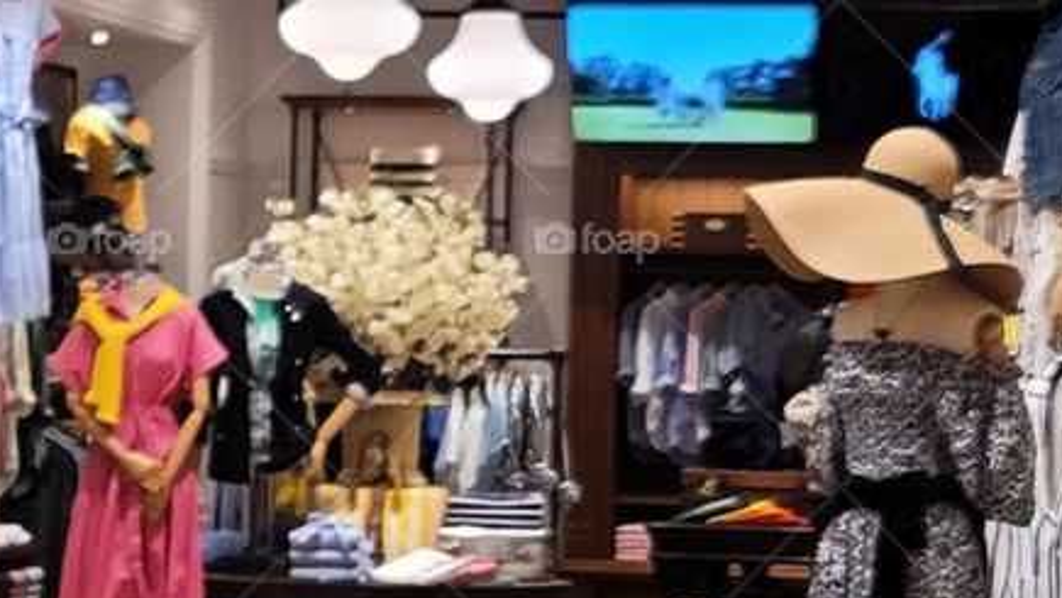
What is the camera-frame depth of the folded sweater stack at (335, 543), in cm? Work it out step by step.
Opposite edges: (287, 546), (373, 546)
Actual size parallel to the image plane ≈ 23.5 cm
Apparent size = 373 - 287 = 86 px
Focal length ≈ 3560 px
Depth = focal length × actual size / apparent size = 3560 × 23.5 / 86 = 972.8 cm
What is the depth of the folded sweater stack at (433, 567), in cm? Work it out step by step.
Opposite edges: (370, 571), (497, 571)
Actual size parallel to the image plane ≈ 34.5 cm
Apparent size = 497 - 370 = 127 px
Depth = focal length × actual size / apparent size = 3560 × 34.5 / 127 = 967.1 cm
